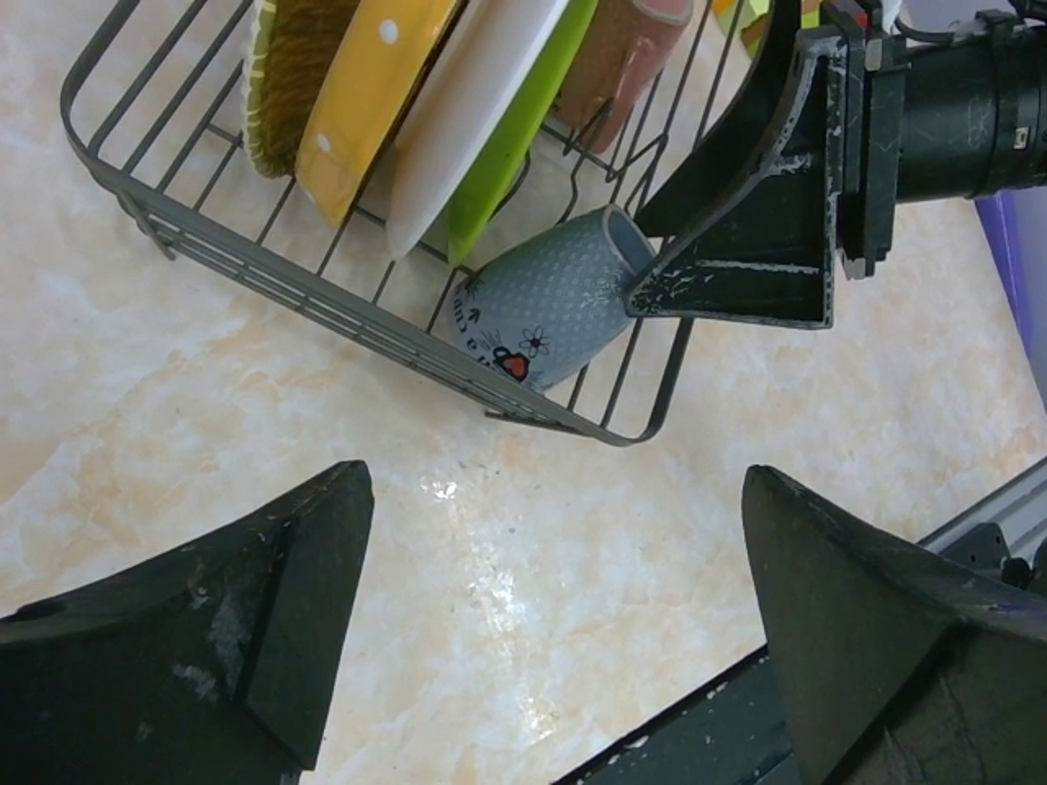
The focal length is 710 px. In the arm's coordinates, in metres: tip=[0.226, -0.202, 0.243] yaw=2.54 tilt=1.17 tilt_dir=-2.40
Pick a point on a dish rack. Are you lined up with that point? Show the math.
Dish rack: pixel (166, 85)
Where the gripper would land, going straight down: (329, 533)
Offset right in the image ≈ -0.098 m
Offset up in the image ≈ 0.212 m
Image right, in the arm's axes = (cos(yaw), sin(yaw)) = (cos(2.54), sin(2.54)) = (-0.824, 0.566)
Image up, in the arm's axes = (-sin(yaw), cos(yaw)) = (-0.566, -0.824)
Move = offset right × image right + offset up × image up = -0.098 × (-0.824, 0.566) + 0.212 × (-0.566, -0.824) = (-0.039, -0.230) m
Target = tip + move = (0.226, -0.202) + (-0.039, -0.230) = (0.187, -0.432) m
Length of the move = √((-0.039)² + (-0.230)²) = 0.233 m
Lined up (within 0.02 m)? 0.233 ≥ 0.02, so no
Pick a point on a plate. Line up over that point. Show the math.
Plate: pixel (393, 41)
Where the gripper would land, going straight down: (329, 533)
Offset right in the image ≈ -0.027 m (measured parallel to the ground, though from here the point appears right of the landing spot)
Offset up in the image ≈ 0.143 m
Image right, in the arm's axes = (cos(yaw), sin(yaw)) = (cos(2.54), sin(2.54)) = (-0.824, 0.566)
Image up, in the arm's axes = (-sin(yaw), cos(yaw)) = (-0.566, -0.824)
Move = offset right × image right + offset up × image up = -0.027 × (-0.824, 0.566) + 0.143 × (-0.566, -0.824) = (-0.059, -0.133) m
Target = tip + move = (0.226, -0.202) + (-0.059, -0.133) = (0.167, -0.335) m
Length of the move = √((-0.059)² + (-0.133)²) = 0.145 m
Lined up already (within 0.02 m)? 0.145 ≥ 0.02, so no
